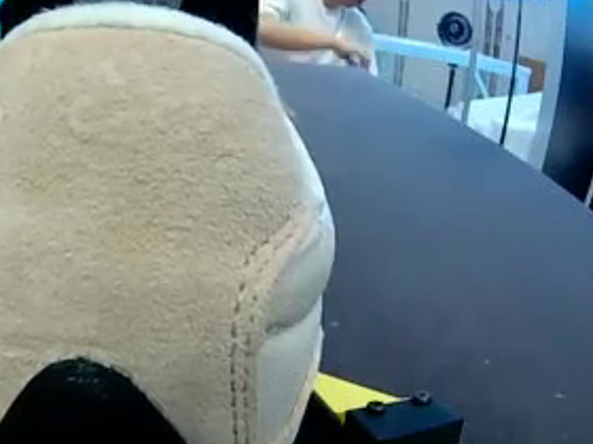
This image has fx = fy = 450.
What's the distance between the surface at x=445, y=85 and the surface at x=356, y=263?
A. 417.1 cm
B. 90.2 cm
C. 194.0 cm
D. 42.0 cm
A.

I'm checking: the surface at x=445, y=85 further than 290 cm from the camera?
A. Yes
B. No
A.

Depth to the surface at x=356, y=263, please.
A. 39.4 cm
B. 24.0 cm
B.

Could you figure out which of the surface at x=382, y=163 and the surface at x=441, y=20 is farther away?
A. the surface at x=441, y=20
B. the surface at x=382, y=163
A.

